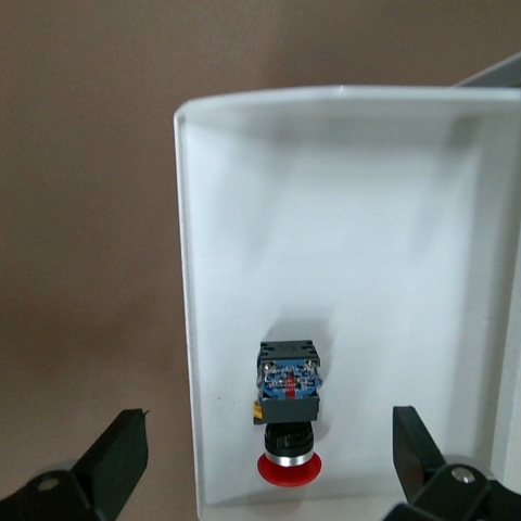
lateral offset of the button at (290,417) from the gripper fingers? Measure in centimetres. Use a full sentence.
The lateral offset of the button at (290,417) from the gripper fingertips is 0.8 cm right.

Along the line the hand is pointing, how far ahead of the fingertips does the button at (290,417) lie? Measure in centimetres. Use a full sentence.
The forward distance from the fingertips along the tool axis to the button at (290,417) is 7.3 cm.

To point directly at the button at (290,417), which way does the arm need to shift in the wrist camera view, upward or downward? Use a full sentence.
To be aimed dead at the button at (290,417), I should move in my camera view down.

